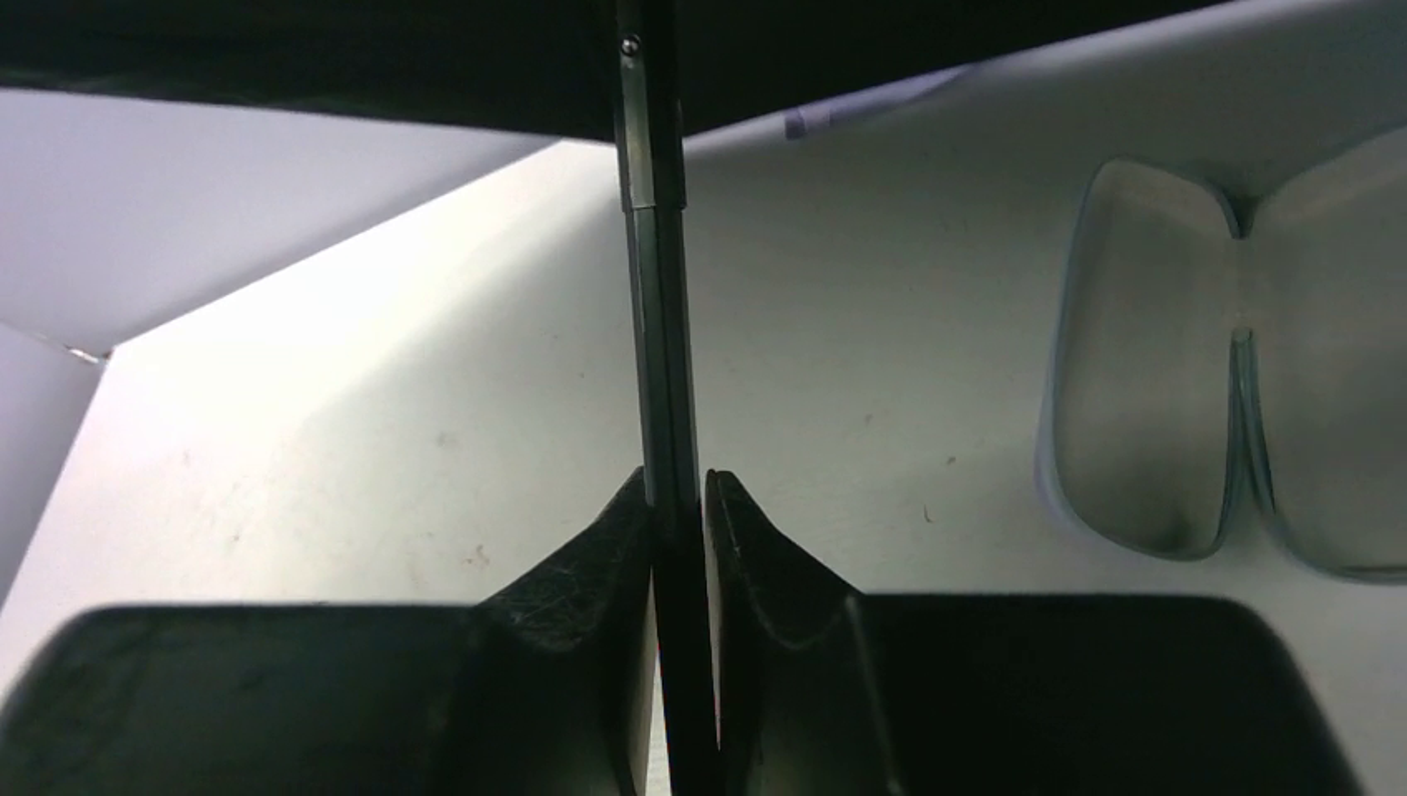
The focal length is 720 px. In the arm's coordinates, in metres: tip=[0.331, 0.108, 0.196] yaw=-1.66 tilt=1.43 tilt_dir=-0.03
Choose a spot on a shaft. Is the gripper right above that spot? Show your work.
Shaft: at (656, 299)
Spot straight below the gripper: (886, 658)
Offset right in the image ~ 0.020 m (measured parallel to the ground, though from here the point appears left of the landing spot)
Offset up in the image ~ 0.006 m
Image right, in the arm's axes = (cos(yaw), sin(yaw)) = (cos(-1.66), sin(-1.66)) = (-0.089, -0.996)
Image up, in the arm's axes = (-sin(yaw), cos(yaw)) = (0.996, -0.089)
Move = offset right * image right + offset up * image up = 0.020 * (-0.089, -0.996) + 0.006 * (0.996, -0.089) = (0.004, -0.020) m
New position = tip + move = (0.331, 0.108) + (0.004, -0.020) = (0.335, 0.088) m
Distance to move = sqrt(0.004**2 + (-0.020)**2) = 0.02040 m
Lined up (within 0.02 m)? 0.02040 >= 0.02, so no
